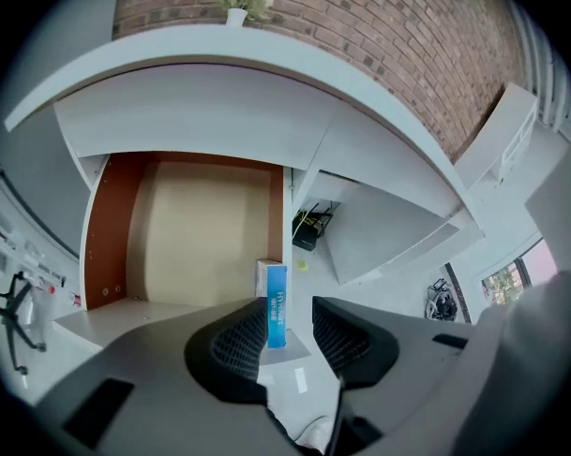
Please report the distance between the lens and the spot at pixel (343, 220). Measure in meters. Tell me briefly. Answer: The spot at pixel (343, 220) lies at roughly 0.922 meters from the camera.
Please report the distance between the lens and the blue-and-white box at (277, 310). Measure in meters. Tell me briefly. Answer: The blue-and-white box at (277, 310) lies at roughly 0.146 meters from the camera.
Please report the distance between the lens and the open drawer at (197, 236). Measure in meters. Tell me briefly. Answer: The open drawer at (197, 236) lies at roughly 0.253 meters from the camera.
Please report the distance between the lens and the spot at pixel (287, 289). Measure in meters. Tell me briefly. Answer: The spot at pixel (287, 289) lies at roughly 0.178 meters from the camera.
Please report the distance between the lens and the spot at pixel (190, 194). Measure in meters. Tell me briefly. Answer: The spot at pixel (190, 194) lies at roughly 0.257 meters from the camera.
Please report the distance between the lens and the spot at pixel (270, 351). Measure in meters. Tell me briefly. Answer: The spot at pixel (270, 351) lies at roughly 0.133 meters from the camera.
